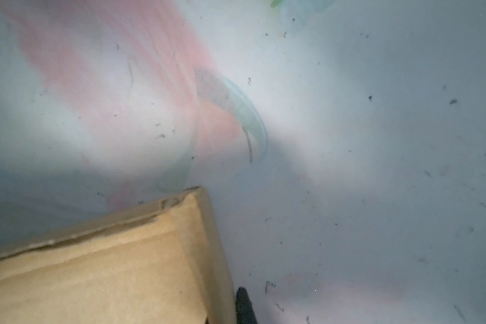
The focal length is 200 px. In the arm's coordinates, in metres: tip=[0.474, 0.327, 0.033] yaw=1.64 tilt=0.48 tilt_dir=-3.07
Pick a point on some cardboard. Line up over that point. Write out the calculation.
Cardboard: at (119, 283)
Spot straight below the gripper: (226, 286)
Gap right in the image ≈ -0.053 m
Gap up in the image ≈ 0.005 m
Image right, in the arm's axes = (cos(yaw), sin(yaw)) = (cos(1.64), sin(1.64)) = (-0.069, 0.998)
Image up, in the arm's axes = (-sin(yaw), cos(yaw)) = (-0.998, -0.069)
Move = gap right * image right + gap up * image up = -0.053 * (-0.069, 0.998) + 0.005 * (-0.998, -0.069) = (-0.001, -0.053) m
New position = tip + move = (0.474, 0.327) + (-0.001, -0.053) = (0.473, 0.274) m
Length of the move = sqrt((-0.001)^2 + (-0.053)^2) = 0.053 m
Lined up before the move (within 0.02 m)? 0.053 >= 0.02, so no
